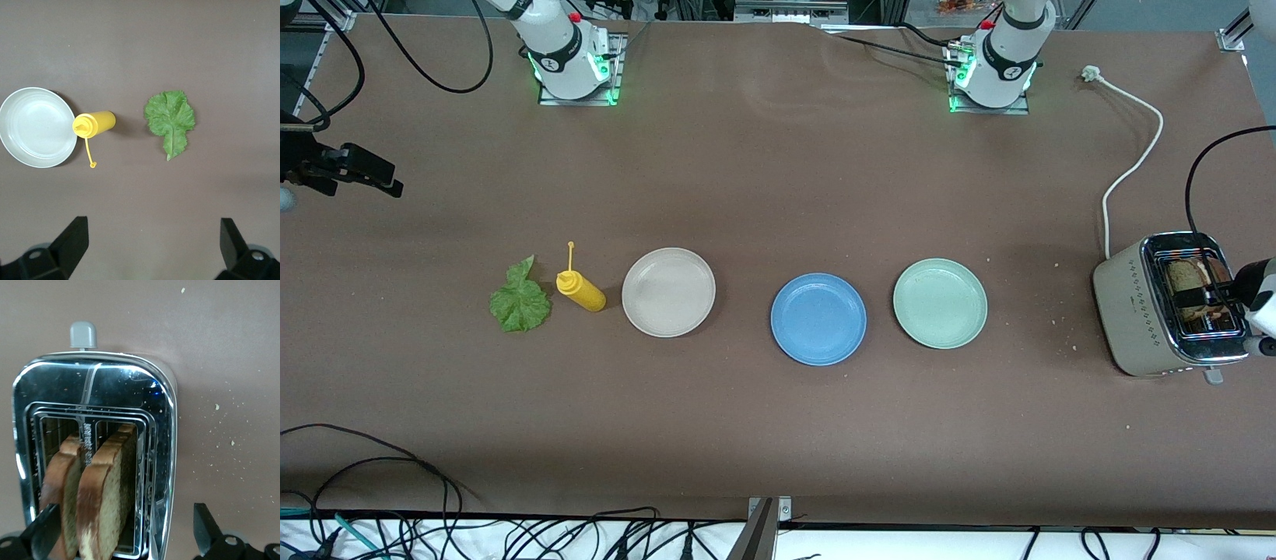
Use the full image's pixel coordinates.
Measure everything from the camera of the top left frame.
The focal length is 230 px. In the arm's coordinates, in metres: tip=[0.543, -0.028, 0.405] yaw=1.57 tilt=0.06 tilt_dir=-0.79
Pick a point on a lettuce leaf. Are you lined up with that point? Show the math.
Lettuce leaf: at (169, 121)
Where the gripper would land: (172, 140)
Error right in the picture ≈ -0.004 m
Error up in the picture ≈ 0.047 m
Picture right, in the arm's axes = (cos(yaw), sin(yaw)) = (cos(1.57), sin(1.57)) = (0.001, 1.000)
Picture up, in the arm's axes = (-sin(yaw), cos(yaw)) = (-1.000, 0.001)
Move = error right · picture right + error up · picture up = -0.004 · (0.001, 1.000) + 0.047 · (-1.000, 0.001) = (-0.047, -0.004) m
Target = tip + move = (0.543, -0.028) + (-0.047, -0.004) = (0.496, -0.032) m
Distance to move = √((-0.047)² + (-0.004)²) = 0.047 m
Lined up (within 0.02 m)? 0.047 ≥ 0.02, so no
